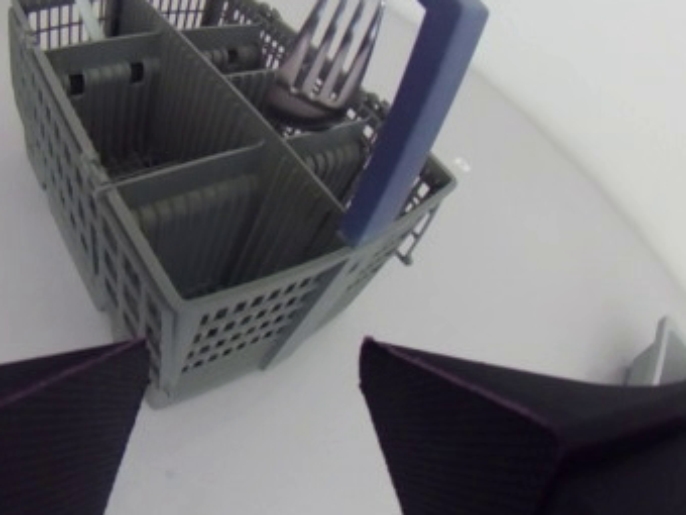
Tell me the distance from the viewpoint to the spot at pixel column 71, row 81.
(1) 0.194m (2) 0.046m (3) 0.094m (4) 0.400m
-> (1)
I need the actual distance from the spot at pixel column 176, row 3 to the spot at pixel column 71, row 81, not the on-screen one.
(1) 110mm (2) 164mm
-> (1)
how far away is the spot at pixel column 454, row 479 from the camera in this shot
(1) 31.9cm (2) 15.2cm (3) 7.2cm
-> (3)
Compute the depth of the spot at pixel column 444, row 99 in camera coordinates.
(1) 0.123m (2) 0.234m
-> (1)
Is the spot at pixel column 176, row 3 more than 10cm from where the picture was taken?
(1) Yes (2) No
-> (1)
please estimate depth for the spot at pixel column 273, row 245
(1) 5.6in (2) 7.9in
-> (2)
